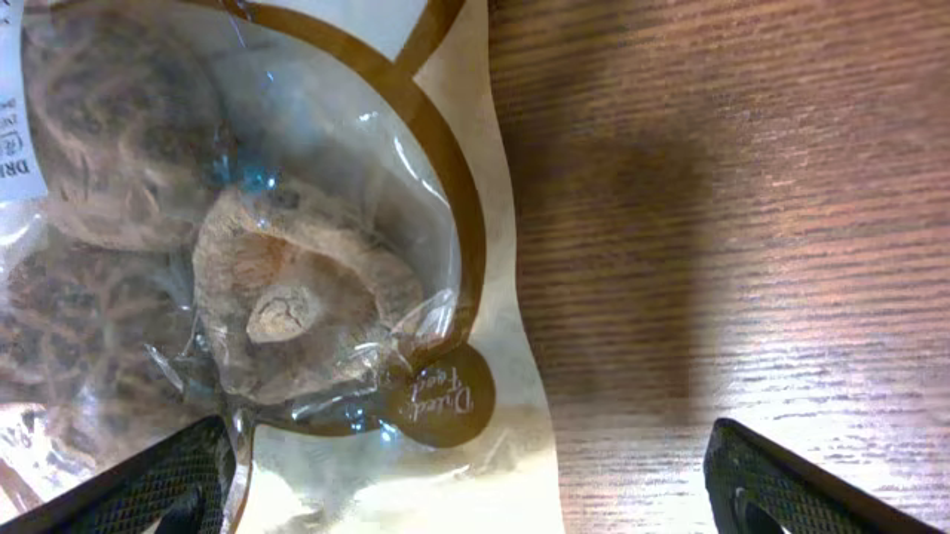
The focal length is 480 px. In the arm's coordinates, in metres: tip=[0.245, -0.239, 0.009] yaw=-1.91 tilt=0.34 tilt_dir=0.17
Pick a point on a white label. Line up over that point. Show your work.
White label: at (24, 183)
Where the gripper would land: (469, 442)
Gap right in the picture ≈ -0.075 m
Gap up in the picture ≈ 0.050 m
Picture right, in the arm's axes = (cos(yaw), sin(yaw)) = (cos(-1.91), sin(-1.91)) = (-0.333, -0.943)
Picture up, in the arm's axes = (-sin(yaw), cos(yaw)) = (0.943, -0.333)
Move = gap right * picture right + gap up * picture up = -0.075 * (-0.333, -0.943) + 0.050 * (0.943, -0.333) = (0.072, 0.054) m
Goal = tip + move = (0.245, -0.239) + (0.072, 0.054) = (0.317, -0.185) m
Distance to move = sqrt(0.072^2 + 0.054^2) = 0.090 m
Lined up before the move (within 0.02 m)? 0.090 >= 0.02, so no
